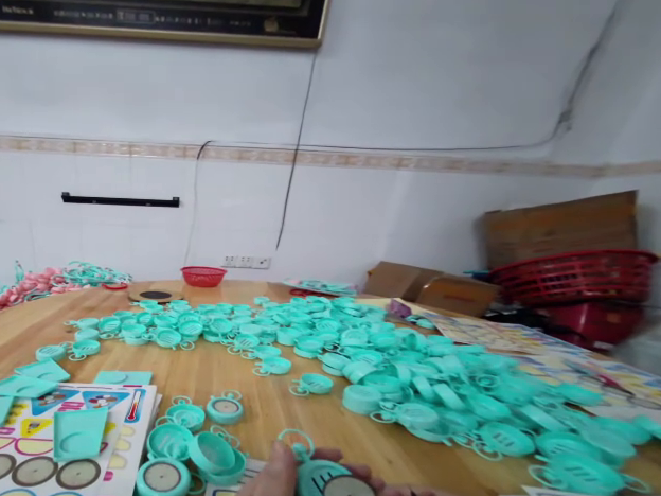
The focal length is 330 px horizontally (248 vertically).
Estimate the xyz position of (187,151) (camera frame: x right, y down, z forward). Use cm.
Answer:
(-61.5, -58.4, 151.5)

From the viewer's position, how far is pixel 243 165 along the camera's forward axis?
1626mm

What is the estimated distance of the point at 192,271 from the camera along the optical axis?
1068 mm

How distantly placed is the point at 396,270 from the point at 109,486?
1.834m

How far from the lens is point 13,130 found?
1.171m

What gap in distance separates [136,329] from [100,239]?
112.4 cm

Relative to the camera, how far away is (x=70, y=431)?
22.7 cm

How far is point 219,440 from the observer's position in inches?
11.23

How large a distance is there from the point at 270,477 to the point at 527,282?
202.6 centimetres

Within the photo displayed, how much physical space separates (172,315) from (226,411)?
356mm

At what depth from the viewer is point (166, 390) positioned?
1.287ft

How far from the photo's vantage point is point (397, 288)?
1.918 m

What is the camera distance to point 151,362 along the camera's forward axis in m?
0.465

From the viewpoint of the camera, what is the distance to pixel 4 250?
116.5cm

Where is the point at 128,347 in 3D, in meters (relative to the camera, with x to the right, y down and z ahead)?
(-0.344, 0.232, 0.501)

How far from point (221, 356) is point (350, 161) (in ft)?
4.963

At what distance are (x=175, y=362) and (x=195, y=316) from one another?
17.8cm

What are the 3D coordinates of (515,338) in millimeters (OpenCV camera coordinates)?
(425, 307, 1018)
